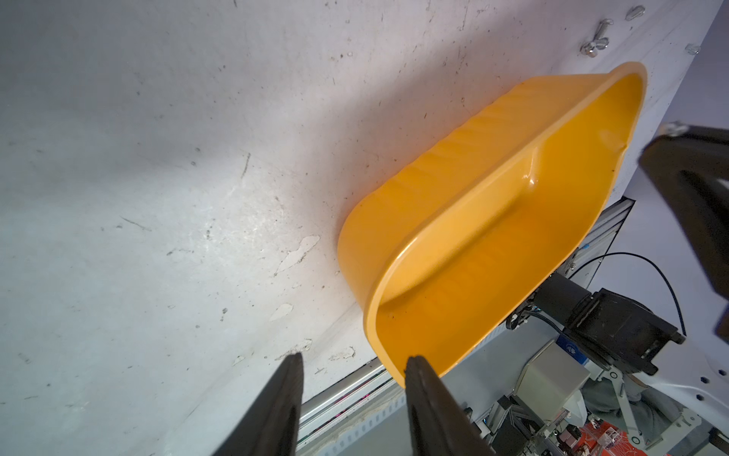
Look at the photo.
The distance from the fingertips to the yellow storage box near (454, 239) is 18.8 centimeters.
